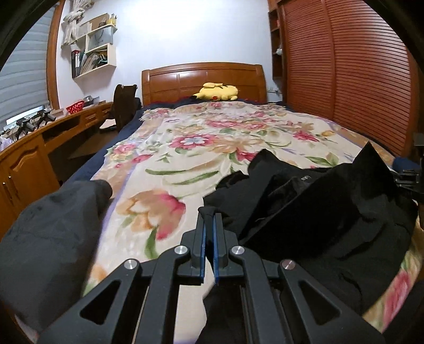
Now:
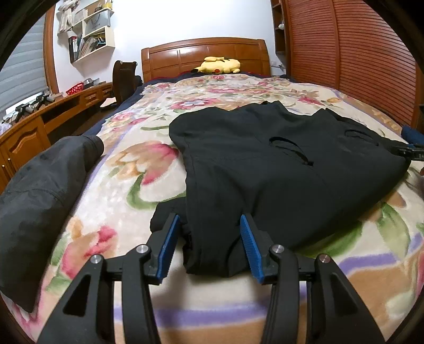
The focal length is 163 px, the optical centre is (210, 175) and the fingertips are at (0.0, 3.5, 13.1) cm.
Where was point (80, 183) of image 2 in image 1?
[96, 231]
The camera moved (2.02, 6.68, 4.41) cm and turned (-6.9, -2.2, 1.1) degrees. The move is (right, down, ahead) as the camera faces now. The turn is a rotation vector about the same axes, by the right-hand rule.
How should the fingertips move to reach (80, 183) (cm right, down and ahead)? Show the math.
Same point in image 1: (96, 231)
Lens distortion: too large to triangulate
Depth ≈ 21.7 cm
Right of the camera ≈ -22.7 cm
Down from the camera ≈ 1.3 cm
From the fingertips = (right, down, depth) − fingertips = (-22.7, 1.3, 21.7) − (0.0, 3.5, 13.1) = (-22.7, -2.2, 8.6) cm
Would the fingertips close on that exact spot? no
